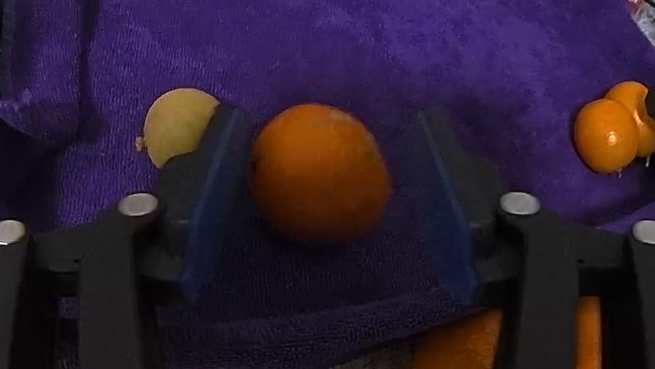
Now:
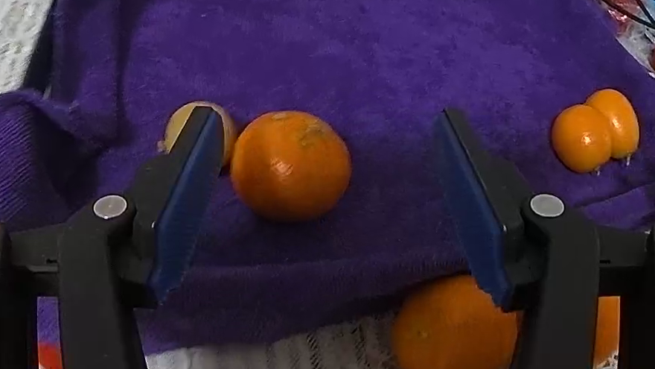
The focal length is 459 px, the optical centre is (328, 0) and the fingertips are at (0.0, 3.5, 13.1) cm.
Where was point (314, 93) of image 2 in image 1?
[318, 72]
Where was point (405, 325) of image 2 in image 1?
[429, 364]
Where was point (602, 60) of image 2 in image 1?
[622, 46]
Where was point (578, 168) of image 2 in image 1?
[600, 168]
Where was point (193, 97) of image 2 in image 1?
[173, 76]
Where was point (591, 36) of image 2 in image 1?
[610, 19]
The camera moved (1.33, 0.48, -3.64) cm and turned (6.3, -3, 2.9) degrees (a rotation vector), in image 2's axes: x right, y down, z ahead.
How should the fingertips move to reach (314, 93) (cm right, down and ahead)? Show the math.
Same point in image 1: (318, 72)
Lens distortion: small
Corrected for the turn = (318, 72) rotated by (-6.3, 3, -2.9) degrees = (347, 125)
Shift in x = 347 - 314 = 33 px
Pixels from centre = 347 - 328 = 19 px
Depth = (focal length · move right - pixels from centre · move ahead) / shift = (459 · 1.33 - 19 · (-3.64)) / 33 = (610.47 - (-69.16)) / 33 = 679.63 / 33 = 20.6 cm
Right of the camera = (x - centre x) · depth / focal length = (314 - 328) · 20.6 / 459 = -0.6 cm
Down from the camera = (y - centre y) · depth / focal length = (93 - 0) · 20.6 / 459 = 4.2 cm
From the fingertips = (right, down, depth) - fingertips = (-0.6, 4.2, 20.6) - (0.0, 3.5, 13.1) = (-0.6, 0.7, 7.5) cm
If I closed now, would that point be between the fingertips? no
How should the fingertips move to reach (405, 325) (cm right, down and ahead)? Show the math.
Same point in image 1: (429, 364)
Lens distortion: too large to triangulate
Depth by eye ≈ 11.5 cm
Right of the camera ≈ 2.4 cm
Down from the camera ≈ 10.1 cm
From the fingertips = (right, down, depth) - fingertips = (2.4, 10.1, 11.5) - (0.0, 3.5, 13.1) = (2.4, 6.6, -1.6) cm
If I closed now, would that point be between the fingertips? no
